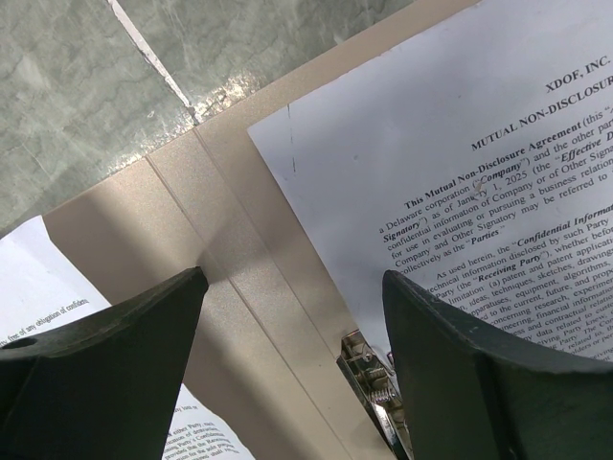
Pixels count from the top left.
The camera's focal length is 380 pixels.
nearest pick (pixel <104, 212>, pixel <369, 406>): pixel <104, 212>
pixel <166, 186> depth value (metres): 0.14
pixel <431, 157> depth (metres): 0.13
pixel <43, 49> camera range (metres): 0.12
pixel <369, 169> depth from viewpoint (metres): 0.13
